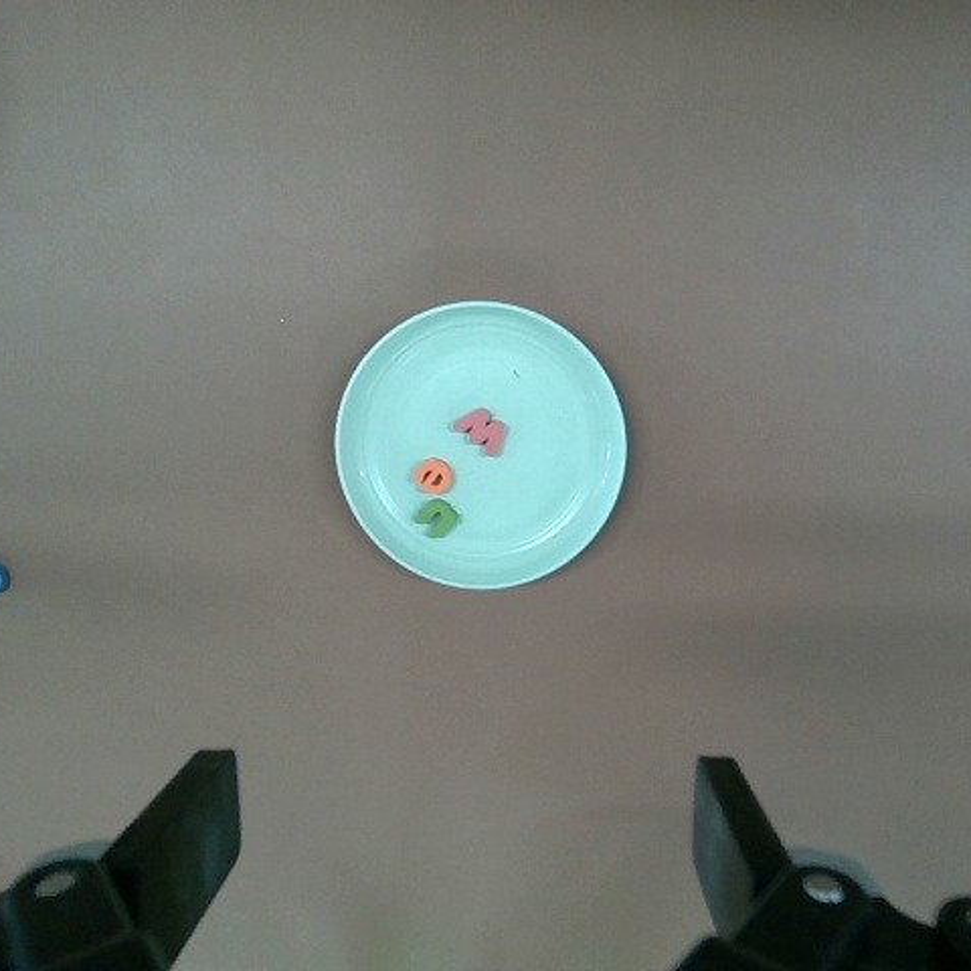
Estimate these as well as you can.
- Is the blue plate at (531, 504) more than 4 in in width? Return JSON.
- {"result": true}
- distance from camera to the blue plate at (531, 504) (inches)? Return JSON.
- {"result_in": 22.1}
